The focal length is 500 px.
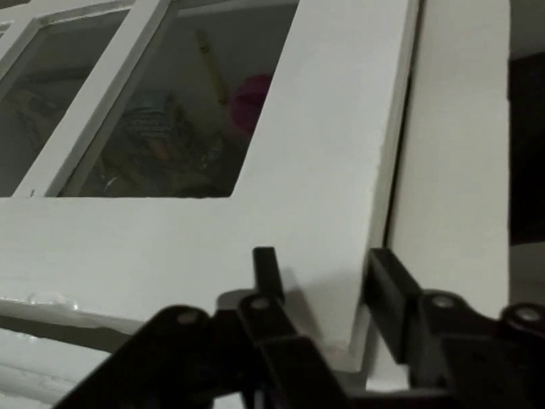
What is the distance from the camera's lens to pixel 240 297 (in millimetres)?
140

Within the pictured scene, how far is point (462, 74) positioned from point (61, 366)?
0.765 feet

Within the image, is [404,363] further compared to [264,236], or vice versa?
[264,236]

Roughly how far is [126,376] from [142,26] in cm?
29.6

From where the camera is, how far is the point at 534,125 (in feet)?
1.076

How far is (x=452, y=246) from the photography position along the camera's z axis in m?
0.202

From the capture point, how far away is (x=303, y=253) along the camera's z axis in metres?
0.187

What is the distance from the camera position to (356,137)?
0.705 feet

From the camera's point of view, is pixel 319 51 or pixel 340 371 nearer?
pixel 340 371

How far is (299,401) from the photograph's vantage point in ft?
0.276

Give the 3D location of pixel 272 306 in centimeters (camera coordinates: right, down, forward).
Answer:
(0.0, 2.6, 12.7)

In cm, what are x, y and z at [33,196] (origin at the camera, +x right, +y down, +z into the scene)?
(-12.7, -0.4, 25.5)

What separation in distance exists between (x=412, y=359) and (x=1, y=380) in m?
0.171

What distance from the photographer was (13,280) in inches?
8.76

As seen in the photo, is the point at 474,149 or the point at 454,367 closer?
the point at 454,367

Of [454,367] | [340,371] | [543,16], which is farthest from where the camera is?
[543,16]

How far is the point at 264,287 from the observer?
5.54 inches

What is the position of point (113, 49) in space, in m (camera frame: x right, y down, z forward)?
(-0.108, -0.105, 0.332)

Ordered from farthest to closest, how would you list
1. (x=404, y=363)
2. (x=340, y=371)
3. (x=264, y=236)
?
(x=264, y=236) > (x=340, y=371) > (x=404, y=363)

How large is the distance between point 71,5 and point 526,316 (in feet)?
1.349

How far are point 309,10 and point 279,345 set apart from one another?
0.733ft

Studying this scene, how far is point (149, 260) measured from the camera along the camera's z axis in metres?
0.204

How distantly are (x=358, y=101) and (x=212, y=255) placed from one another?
0.314ft
